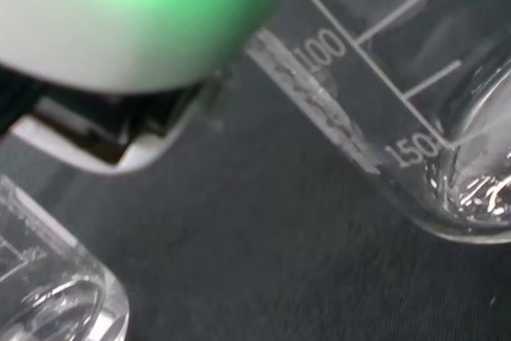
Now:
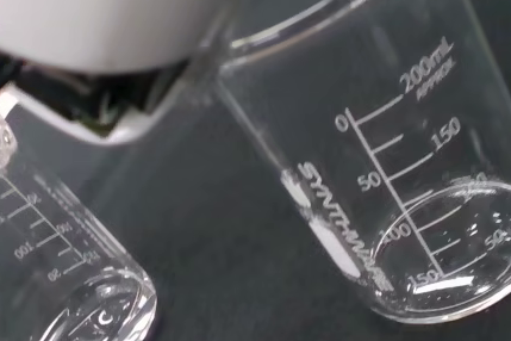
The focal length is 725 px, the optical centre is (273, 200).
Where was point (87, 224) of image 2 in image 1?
[16, 205]
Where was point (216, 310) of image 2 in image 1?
[215, 327]
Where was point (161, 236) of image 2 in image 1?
[144, 222]
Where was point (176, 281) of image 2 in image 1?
[160, 285]
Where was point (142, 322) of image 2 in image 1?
out of view
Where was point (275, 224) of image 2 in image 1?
[305, 185]
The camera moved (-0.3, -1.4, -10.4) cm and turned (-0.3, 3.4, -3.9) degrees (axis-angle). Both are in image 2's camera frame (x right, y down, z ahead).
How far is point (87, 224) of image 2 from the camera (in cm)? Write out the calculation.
Same point in image 1: (16, 205)
Lens distortion: small
Corrected for the turn = (16, 205) rotated by (0.3, -3.4, 3.9) degrees = (-33, 182)
Disparity in x = -33 - 87 = -120 px
Pixels from centre = -33 - 273 = -306 px
Depth = (focal length * move right - pixels from centre * move ahead) / disparity = (725 * (-0.3) - (-306) * (-10.4)) / (-120) = (-217.5 - 3182.4) / (-120) = -3399.9 / (-120) = 28.3 cm
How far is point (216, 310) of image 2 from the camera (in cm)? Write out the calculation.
Same point in image 1: (215, 327)
Lens distortion: small
Corrected for the turn = (215, 327) rotated by (0.3, -3.4, 3.9) degrees = (163, 318)
Disparity in x = 163 - 216 = -53 px
Pixels from centre = 163 - 273 = -110 px
Depth = (focal length * move right - pixels from centre * move ahead) / disparity = (725 * (-0.3) - (-110) * (-10.4)) / (-53) = (-217.5 - 1144) / (-53) = -1361.5 / (-53) = 25.7 cm
